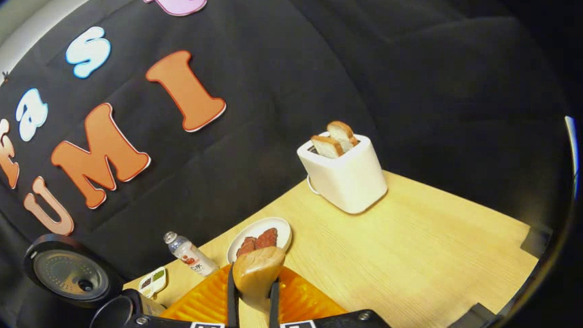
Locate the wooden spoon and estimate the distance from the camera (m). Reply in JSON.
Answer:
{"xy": [256, 271], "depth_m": 0.102}

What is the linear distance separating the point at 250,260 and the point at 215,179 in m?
0.662

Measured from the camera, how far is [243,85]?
68.4cm

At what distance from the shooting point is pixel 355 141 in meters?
0.459

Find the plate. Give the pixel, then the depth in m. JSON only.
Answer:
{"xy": [283, 229], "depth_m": 0.587}

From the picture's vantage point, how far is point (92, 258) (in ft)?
0.907

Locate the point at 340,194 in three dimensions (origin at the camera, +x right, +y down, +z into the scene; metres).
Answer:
(0.115, 0.079, 0.486)

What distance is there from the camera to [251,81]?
0.690m

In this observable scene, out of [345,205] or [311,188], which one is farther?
[311,188]

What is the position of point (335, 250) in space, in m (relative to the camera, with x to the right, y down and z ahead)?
(0.106, 0.216, 0.442)

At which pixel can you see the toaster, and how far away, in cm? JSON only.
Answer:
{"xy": [344, 173], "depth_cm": 44.2}

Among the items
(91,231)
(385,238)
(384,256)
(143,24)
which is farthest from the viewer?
(91,231)

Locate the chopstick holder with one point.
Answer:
(111, 320)

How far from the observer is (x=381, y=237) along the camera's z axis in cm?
40.7

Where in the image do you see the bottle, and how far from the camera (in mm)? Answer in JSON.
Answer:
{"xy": [188, 253], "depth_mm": 483}

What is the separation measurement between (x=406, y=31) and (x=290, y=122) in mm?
554

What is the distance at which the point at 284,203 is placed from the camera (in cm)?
74.5

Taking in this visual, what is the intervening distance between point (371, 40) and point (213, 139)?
675mm

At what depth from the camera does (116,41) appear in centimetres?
46.3

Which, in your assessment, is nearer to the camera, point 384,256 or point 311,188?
point 384,256

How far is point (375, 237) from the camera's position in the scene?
0.415m

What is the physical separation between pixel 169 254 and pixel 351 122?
0.993m
